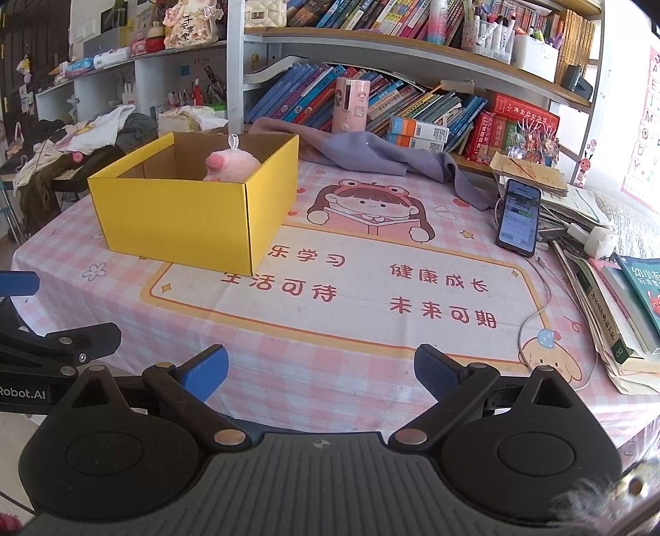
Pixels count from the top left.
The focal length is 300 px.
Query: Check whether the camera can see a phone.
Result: yes
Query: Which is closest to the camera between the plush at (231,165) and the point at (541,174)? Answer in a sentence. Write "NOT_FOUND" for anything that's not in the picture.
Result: The plush at (231,165) is the nearer one.
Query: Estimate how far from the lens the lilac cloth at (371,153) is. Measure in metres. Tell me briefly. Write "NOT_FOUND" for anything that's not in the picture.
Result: 0.625 m.
